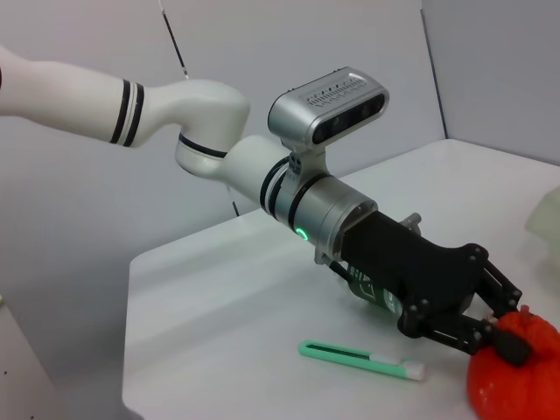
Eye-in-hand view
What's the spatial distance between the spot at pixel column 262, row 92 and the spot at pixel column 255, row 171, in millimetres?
approximately 427 mm

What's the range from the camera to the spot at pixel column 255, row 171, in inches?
approximately 18.8 in

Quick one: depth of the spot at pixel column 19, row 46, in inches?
approximately 30.3 in

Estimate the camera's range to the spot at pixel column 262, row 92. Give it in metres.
approximately 0.872 m

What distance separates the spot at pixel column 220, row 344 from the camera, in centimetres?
approximately 55.6 cm

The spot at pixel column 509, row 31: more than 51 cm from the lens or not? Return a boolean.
true

